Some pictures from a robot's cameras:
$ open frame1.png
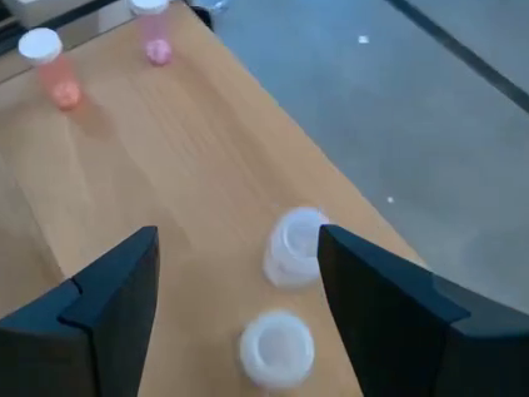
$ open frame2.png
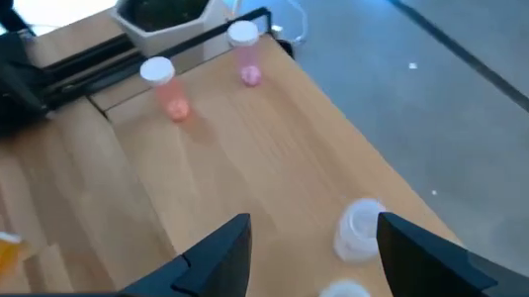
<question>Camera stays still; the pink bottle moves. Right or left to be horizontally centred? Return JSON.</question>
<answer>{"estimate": "right"}</answer>
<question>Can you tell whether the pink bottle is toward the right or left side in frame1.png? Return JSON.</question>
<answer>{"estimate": "left"}</answer>
